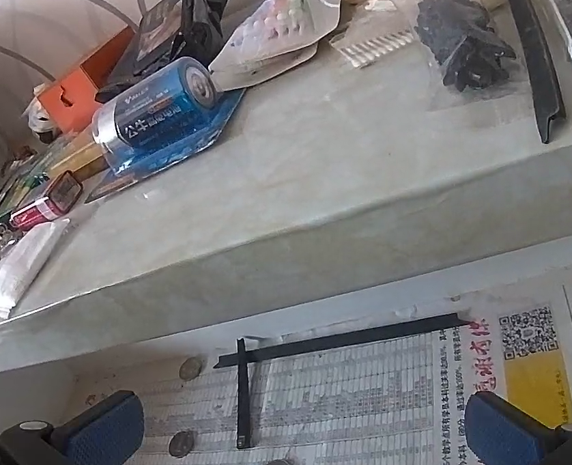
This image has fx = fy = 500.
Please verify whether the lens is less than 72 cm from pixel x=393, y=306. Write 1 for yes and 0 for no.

1

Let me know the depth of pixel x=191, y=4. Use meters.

Pixel x=191, y=4 is at a depth of 0.374 m.

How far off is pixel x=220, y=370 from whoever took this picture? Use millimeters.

Pixel x=220, y=370 sits 335 mm from the camera.

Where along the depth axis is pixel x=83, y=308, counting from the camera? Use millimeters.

Along the camera's viewing axis, pixel x=83, y=308 is 209 mm out.

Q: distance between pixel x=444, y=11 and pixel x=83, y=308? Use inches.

A string stretched from pixel x=444, y=11 to pixel x=83, y=308 would measure 7.5 in.

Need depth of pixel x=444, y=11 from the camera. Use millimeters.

Seen from the camera, pixel x=444, y=11 lies at a depth of 172 mm.

